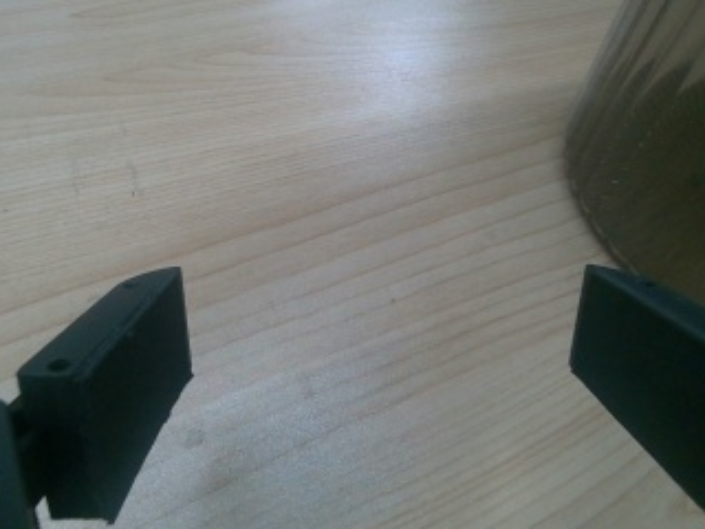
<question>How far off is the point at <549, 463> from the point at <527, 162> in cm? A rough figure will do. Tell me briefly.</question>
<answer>Straight line: 12 cm.</answer>
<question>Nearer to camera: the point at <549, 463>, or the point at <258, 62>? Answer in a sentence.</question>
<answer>It's the point at <549, 463>.</answer>
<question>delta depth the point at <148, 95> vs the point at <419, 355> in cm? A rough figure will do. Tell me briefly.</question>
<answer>Something like 5 cm.</answer>
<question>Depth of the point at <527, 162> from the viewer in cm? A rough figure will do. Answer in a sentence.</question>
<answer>The camera is 21 cm from the point at <527, 162>.</answer>
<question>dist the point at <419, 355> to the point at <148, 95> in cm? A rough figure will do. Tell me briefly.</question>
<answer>Estimated: 16 cm.</answer>
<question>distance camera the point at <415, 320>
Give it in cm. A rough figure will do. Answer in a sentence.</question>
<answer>I'd say 16 cm.</answer>
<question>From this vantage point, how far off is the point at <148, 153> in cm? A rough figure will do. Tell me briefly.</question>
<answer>Around 19 cm.</answer>
